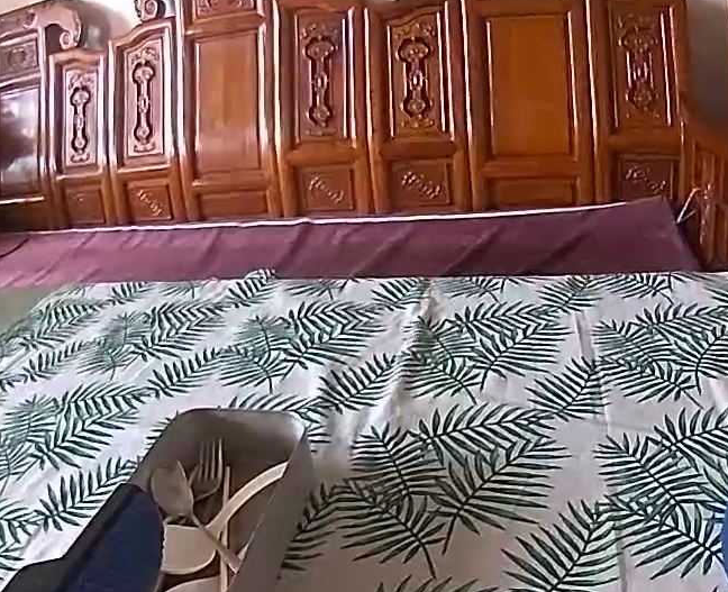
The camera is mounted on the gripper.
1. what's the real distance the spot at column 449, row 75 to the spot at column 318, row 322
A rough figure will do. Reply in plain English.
Best guess: 83 centimetres.
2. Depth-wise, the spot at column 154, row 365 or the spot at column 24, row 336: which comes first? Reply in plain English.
The spot at column 154, row 365 is closer.
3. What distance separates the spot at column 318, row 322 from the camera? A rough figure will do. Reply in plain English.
Somewhere near 81 centimetres.
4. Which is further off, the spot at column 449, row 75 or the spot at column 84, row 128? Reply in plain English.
The spot at column 84, row 128 is the more distant one.
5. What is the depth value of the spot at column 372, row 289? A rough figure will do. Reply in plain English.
It's about 87 centimetres away.
